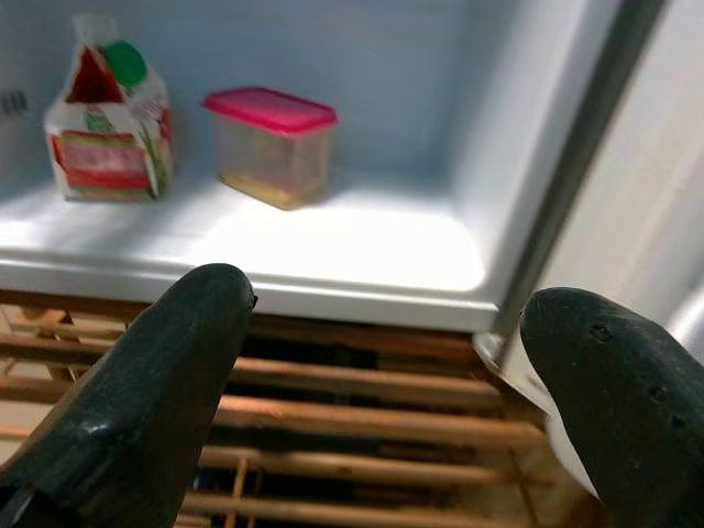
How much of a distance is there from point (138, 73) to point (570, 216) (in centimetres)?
29.8

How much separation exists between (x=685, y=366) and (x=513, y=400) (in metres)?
0.223

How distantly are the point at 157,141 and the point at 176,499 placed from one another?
315mm

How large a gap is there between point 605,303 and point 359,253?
8.79 inches

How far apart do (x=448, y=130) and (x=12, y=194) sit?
0.340m

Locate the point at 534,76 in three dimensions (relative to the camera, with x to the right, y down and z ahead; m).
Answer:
(0.092, -0.092, 0.221)

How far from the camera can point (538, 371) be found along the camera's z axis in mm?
94

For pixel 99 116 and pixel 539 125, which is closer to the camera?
pixel 539 125

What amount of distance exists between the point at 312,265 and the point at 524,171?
0.137 metres

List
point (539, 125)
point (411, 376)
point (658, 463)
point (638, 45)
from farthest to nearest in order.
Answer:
1. point (411, 376)
2. point (539, 125)
3. point (638, 45)
4. point (658, 463)

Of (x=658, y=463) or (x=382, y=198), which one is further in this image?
(x=382, y=198)

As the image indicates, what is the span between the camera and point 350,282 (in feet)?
0.913

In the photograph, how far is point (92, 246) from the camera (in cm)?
28.7

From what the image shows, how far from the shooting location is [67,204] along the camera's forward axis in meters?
0.322

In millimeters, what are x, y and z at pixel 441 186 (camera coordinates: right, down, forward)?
(77, -62, 375)

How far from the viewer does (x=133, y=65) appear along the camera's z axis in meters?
0.312

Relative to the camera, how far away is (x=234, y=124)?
32.5 cm

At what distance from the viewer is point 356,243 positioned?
12.14 inches

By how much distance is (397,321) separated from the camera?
291 mm

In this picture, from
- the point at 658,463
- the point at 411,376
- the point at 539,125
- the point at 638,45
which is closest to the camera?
the point at 658,463

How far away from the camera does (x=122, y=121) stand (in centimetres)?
30.7

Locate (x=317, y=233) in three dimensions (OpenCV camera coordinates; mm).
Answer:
(-24, -18, 316)

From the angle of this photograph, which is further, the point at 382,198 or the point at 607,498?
the point at 382,198
